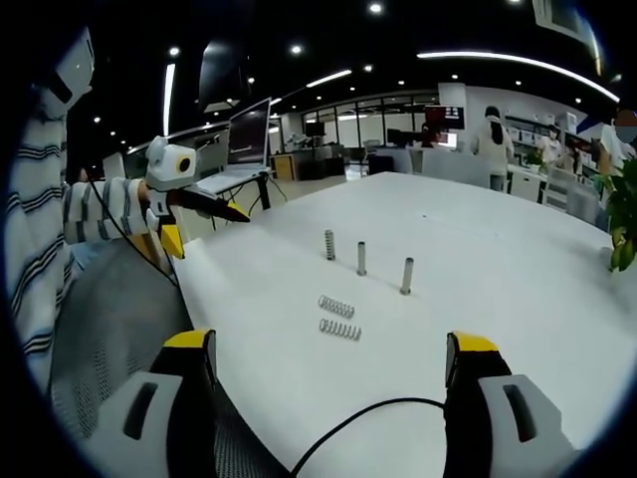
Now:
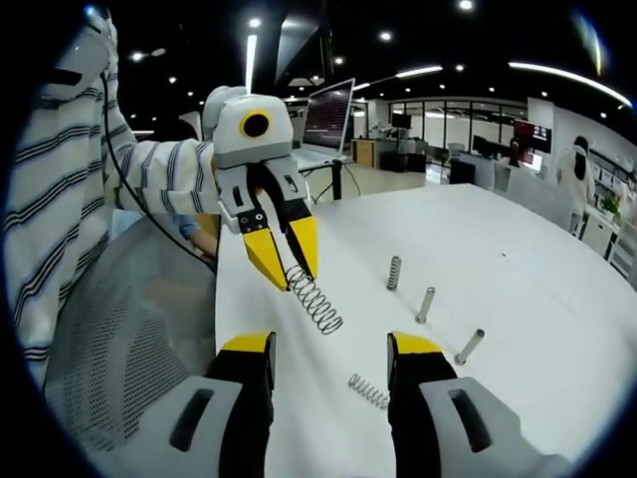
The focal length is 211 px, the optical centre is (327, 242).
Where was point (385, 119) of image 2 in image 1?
[299, 130]
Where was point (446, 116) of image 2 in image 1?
[358, 116]
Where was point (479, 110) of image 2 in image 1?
[390, 104]
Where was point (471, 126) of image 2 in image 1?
[384, 121]
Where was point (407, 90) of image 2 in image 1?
[318, 98]
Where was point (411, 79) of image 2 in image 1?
[322, 86]
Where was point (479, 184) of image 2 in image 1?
[397, 171]
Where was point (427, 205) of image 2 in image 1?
[348, 196]
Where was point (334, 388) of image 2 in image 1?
[310, 337]
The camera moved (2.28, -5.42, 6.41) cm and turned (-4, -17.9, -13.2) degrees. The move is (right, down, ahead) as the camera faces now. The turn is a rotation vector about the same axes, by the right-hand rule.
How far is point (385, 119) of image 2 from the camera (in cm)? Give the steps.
Match in image 1: (299, 130)
Lens distortion: too large to triangulate
Depth by eye ≈ 522.4 cm
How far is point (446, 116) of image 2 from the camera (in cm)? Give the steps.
Match in image 1: (358, 116)
Lens distortion: too large to triangulate
Depth by eye ≈ 431.4 cm
